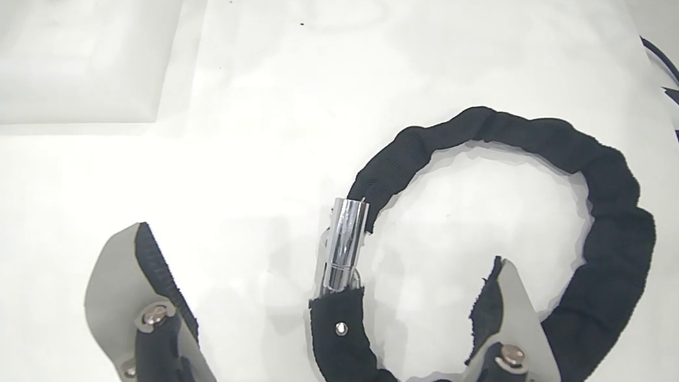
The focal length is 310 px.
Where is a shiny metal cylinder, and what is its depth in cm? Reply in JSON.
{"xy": [347, 228], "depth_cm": 16.6}
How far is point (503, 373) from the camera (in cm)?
7.4
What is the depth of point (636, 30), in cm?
25.3
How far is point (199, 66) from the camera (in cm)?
23.9
